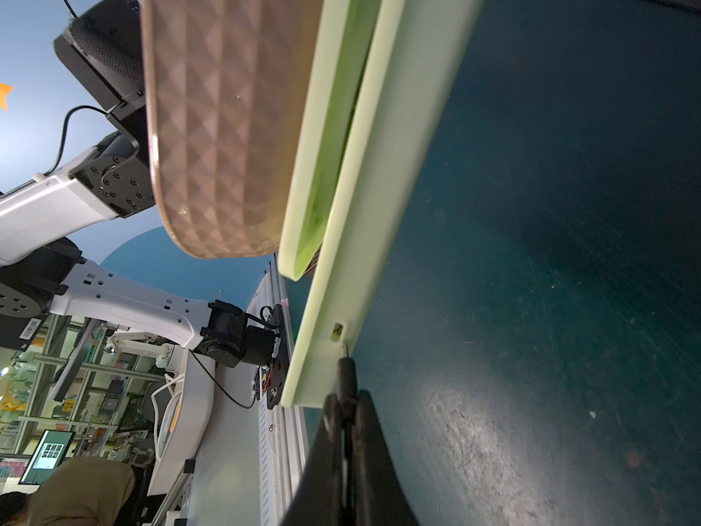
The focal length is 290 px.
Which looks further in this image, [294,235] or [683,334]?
[683,334]

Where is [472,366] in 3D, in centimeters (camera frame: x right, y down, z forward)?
(9.8, 7.6, 24.5)

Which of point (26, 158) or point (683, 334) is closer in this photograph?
point (683, 334)

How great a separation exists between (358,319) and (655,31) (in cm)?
29.6

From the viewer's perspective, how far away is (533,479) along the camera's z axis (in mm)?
190

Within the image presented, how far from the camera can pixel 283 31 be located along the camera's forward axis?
0.07 m

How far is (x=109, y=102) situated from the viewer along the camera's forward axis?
22.9 centimetres

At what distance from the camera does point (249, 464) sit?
522mm

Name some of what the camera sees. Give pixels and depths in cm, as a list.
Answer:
- thin black plug (346, 373): 9.4 cm

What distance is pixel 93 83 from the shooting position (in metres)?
0.22

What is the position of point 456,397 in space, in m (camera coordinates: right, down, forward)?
(0.086, 0.101, 0.248)

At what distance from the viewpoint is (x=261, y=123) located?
0.243 feet

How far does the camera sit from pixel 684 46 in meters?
0.19

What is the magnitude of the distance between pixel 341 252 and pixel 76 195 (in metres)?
0.34

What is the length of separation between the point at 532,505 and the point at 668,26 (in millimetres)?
308

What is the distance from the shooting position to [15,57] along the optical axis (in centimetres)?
50.6

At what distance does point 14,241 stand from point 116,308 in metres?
0.13

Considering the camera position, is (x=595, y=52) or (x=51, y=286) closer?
(x=595, y=52)
